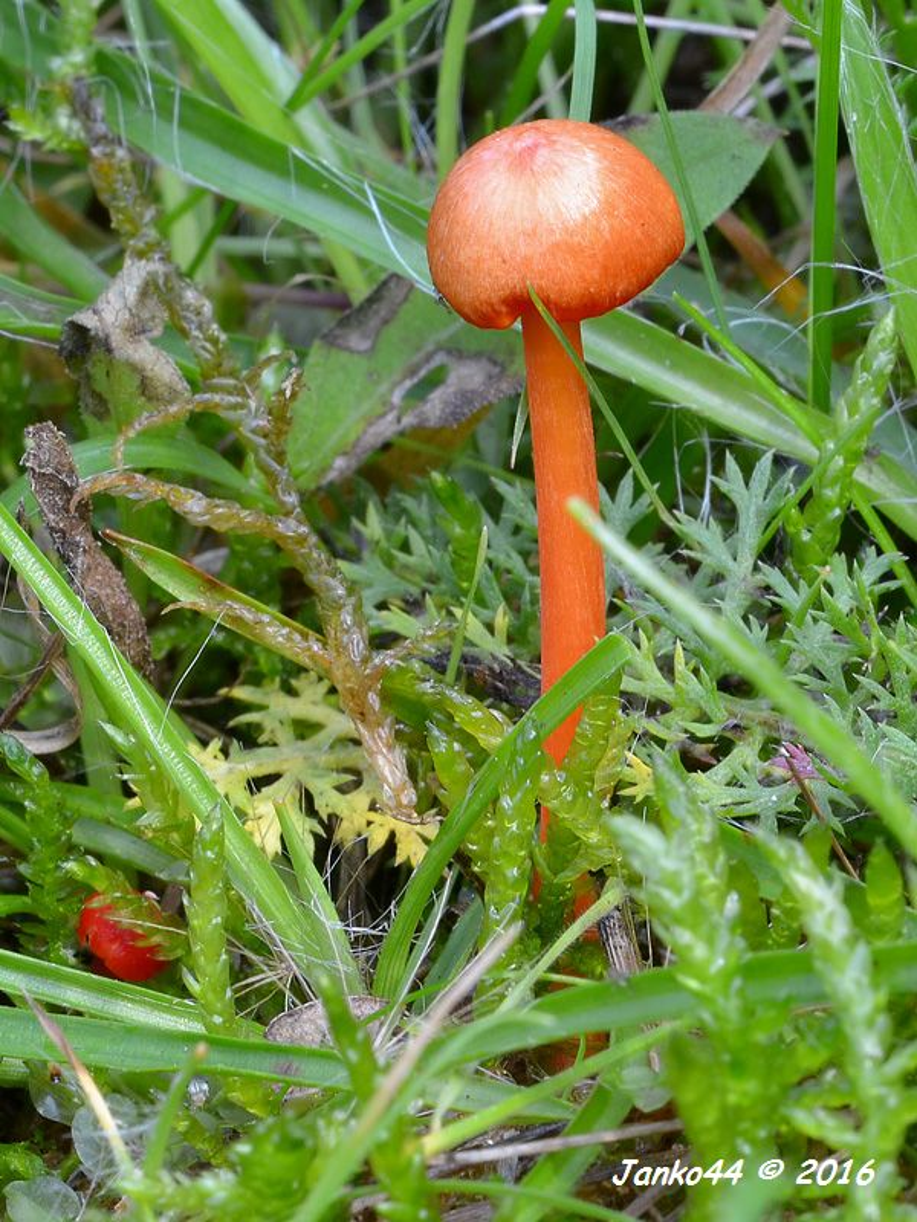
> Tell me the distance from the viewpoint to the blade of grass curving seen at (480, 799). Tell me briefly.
11.0 cm from the camera.
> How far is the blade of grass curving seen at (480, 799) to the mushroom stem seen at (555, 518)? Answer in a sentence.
I'd say 1.8 cm.
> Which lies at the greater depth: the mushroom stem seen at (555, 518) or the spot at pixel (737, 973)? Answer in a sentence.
The more distant is the mushroom stem seen at (555, 518).
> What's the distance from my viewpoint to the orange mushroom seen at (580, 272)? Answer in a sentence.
It's about 10.4 cm away.
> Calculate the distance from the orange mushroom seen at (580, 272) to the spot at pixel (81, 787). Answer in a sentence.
That's roughly 5.0 cm.
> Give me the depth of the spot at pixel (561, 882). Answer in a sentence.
I'd say 11.3 cm.
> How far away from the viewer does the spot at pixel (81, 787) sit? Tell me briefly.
Around 12.9 cm.
